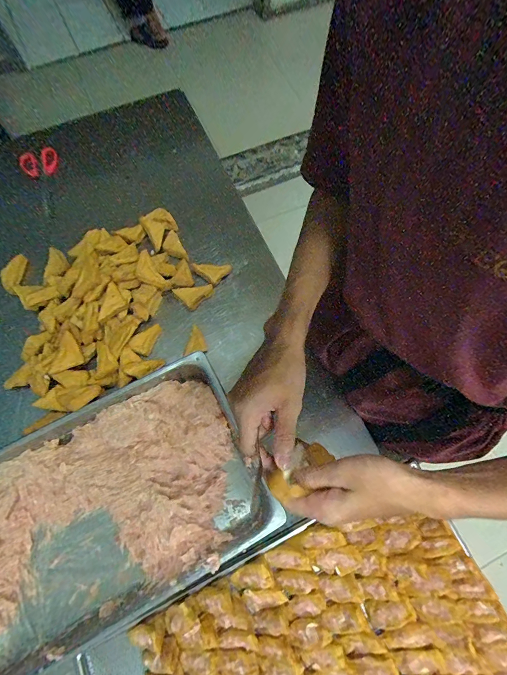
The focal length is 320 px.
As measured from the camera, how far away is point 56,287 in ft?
2.137

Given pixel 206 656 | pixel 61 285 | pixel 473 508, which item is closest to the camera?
pixel 473 508

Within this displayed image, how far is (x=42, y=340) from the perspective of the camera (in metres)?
0.654

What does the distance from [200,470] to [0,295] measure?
584 mm

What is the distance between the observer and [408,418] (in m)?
0.475

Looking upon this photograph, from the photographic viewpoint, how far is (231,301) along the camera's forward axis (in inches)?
27.72

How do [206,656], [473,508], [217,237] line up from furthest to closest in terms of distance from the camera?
1. [217,237]
2. [206,656]
3. [473,508]

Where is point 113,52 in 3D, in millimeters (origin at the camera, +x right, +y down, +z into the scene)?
(-137, -278, 311)

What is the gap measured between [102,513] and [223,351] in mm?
367

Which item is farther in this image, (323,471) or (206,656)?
(206,656)

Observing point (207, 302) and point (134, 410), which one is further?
point (207, 302)

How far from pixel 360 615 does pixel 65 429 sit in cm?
57.0

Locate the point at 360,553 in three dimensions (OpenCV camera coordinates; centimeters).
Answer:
(16.9, 34.2, 50.5)

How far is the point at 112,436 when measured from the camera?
56.7 cm

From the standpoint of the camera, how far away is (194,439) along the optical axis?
1.859 ft

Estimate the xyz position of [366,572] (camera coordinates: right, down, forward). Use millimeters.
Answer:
(178, 371, 502)

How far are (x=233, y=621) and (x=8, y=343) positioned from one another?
29.02 inches

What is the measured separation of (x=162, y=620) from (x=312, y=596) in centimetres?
24.0

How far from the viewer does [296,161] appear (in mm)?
1956

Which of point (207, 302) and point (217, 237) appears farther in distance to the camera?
point (217, 237)

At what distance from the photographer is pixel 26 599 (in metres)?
0.527

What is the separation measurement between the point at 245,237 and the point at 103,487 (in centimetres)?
59.9

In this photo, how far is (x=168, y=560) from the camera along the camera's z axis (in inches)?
20.32
